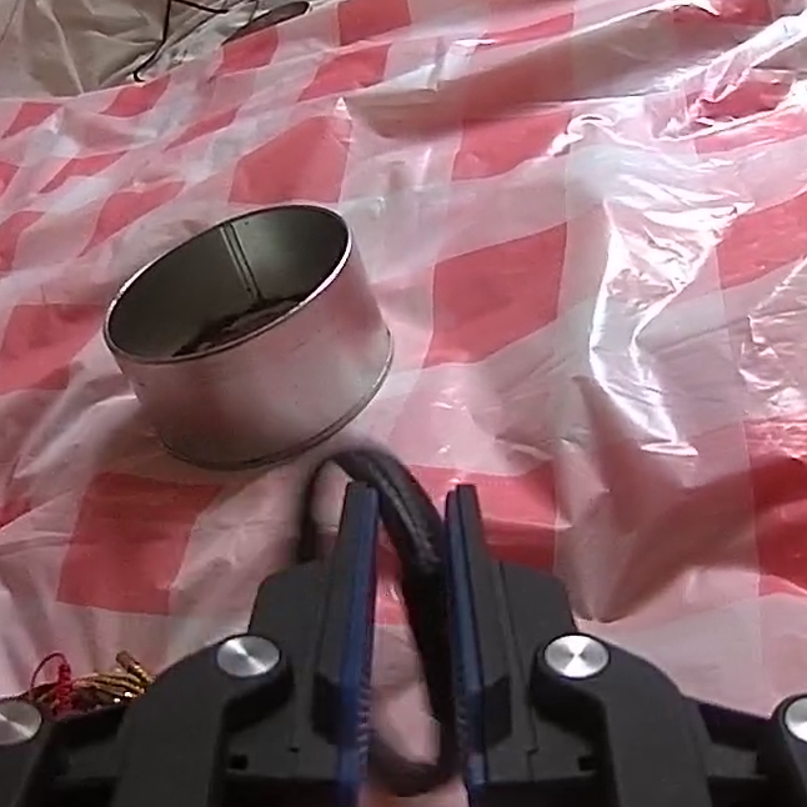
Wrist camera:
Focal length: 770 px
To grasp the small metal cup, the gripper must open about nine centimetres.
